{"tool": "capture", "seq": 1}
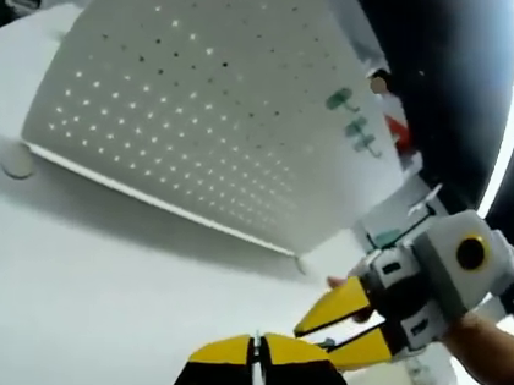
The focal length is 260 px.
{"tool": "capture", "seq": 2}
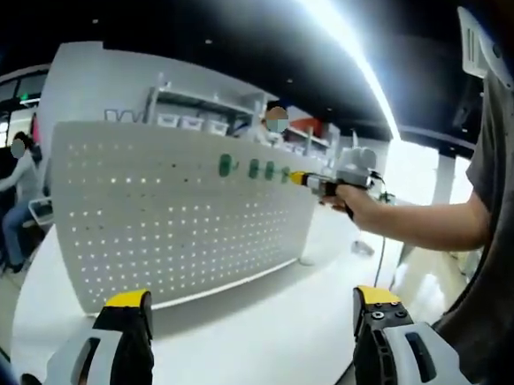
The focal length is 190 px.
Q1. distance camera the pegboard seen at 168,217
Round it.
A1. Roughly 31 centimeters from the viewpoint.

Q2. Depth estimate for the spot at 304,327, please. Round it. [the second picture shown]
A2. Somewhere near 34 centimeters.

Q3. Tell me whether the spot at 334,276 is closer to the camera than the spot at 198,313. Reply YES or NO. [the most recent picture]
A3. NO.

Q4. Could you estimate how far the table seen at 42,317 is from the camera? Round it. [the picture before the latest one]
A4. The table seen at 42,317 sits about 15 centimeters away.

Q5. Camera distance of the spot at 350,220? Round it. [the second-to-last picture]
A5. Estimated at 67 centimeters.

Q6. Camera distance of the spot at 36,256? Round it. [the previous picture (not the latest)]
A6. It's 19 centimeters away.

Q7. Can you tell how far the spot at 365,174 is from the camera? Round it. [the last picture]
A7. Roughly 30 centimeters from the viewpoint.

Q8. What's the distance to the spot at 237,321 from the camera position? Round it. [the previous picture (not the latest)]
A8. 36 centimeters, roughly.

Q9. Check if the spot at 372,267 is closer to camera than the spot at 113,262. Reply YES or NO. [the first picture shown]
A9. YES.

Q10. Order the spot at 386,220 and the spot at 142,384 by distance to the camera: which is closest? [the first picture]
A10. The spot at 142,384 is closer to the camera.

